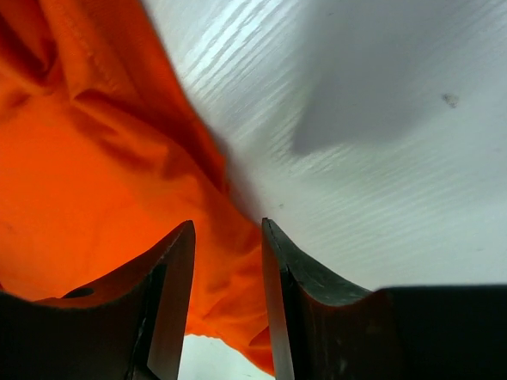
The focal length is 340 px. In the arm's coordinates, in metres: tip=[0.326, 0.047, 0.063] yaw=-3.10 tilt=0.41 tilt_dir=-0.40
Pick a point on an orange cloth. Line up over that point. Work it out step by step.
Orange cloth: pixel (42, 144)
Going straight down, the gripper lands at: (256, 176)
Error right in the image ≈ -0.139 m
Error up in the image ≈ -0.005 m (measured parallel to the ground, though from here the point appears above the landing spot)
Image right, in the arm's axes = (cos(yaw), sin(yaw)) = (cos(-3.10), sin(-3.10)) = (-0.999, -0.042)
Image up, in the arm's axes = (-sin(yaw), cos(yaw)) = (0.042, -0.999)
Move = error right × image right + error up × image up = -0.139 × (-0.999, -0.042) + (-0.005) × (0.042, -0.999) = (0.139, 0.011) m
Target = tip + move = (0.326, 0.047) + (0.139, 0.011) = (0.465, 0.058) m
Distance to move = √(0.139² + 0.011²) = 0.139 m
Already lined up (within 0.02 m)? 0.139 ≥ 0.02, so no
